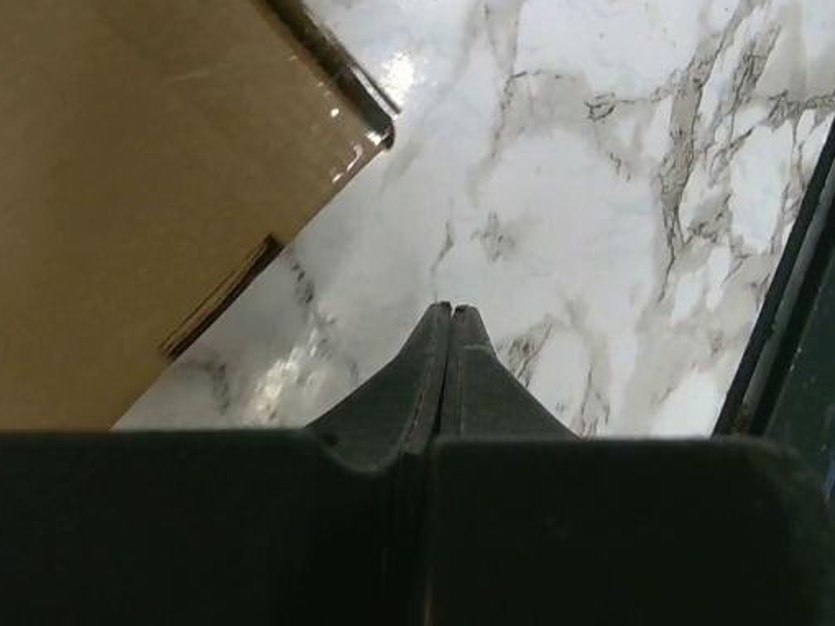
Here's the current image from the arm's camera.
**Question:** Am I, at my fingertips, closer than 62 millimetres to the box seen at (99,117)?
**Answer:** no

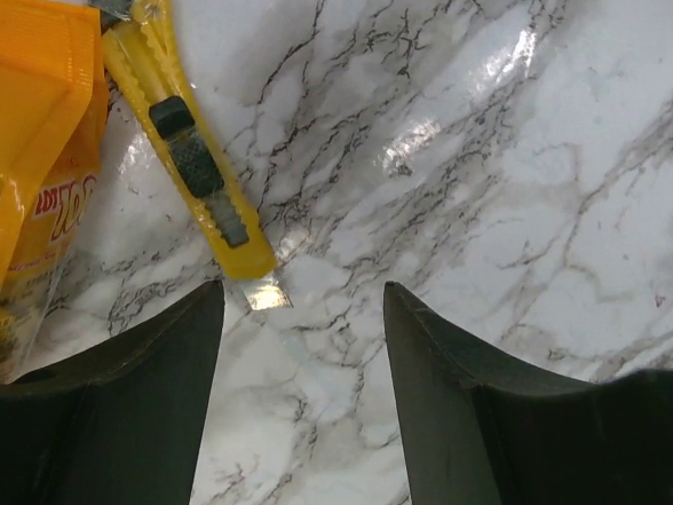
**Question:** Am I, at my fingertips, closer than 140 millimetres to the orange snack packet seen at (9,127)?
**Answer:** yes

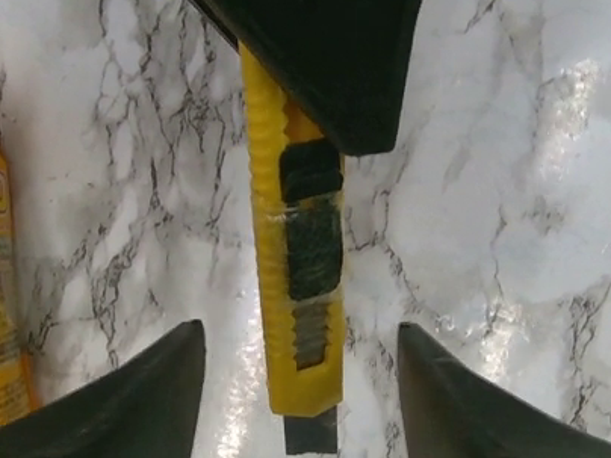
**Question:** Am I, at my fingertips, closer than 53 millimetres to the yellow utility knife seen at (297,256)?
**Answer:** yes

